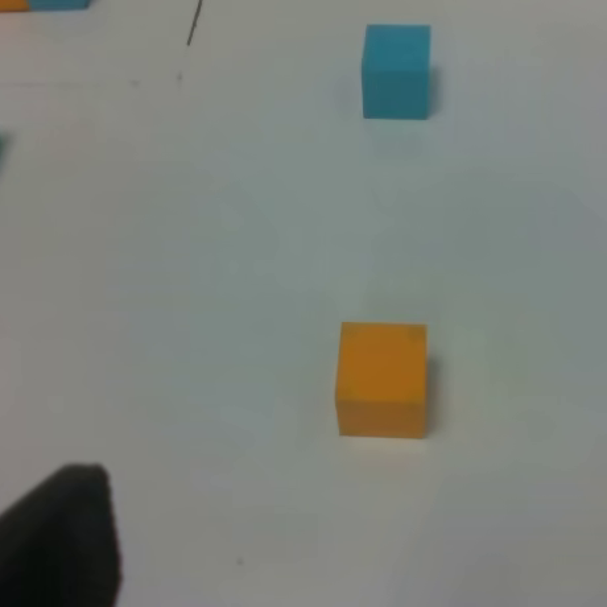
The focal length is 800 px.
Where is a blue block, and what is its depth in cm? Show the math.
Pixel: (395, 60)
Opposite edges: (395, 25), (395, 118)
Span in the image = 118 − 25 = 93 px
True span ≈ 5.5 cm
Distance = focal length × true span ÷ span in the image = 800 × 5.5 ÷ 93 = 47.3 cm
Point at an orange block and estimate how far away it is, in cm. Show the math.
Pixel: (380, 383)
Opposite edges: (380, 435), (382, 323)
Span in the image = √((382 − 380)² + (435 − 323)²) = 112 px
True span ≈ 5.3 cm
Distance = focal length × true span ÷ span in the image = 800 × 5.3 ÷ 112 = 37.9 cm
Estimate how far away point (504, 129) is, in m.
0.502
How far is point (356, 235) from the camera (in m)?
0.455
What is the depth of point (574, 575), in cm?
34.3
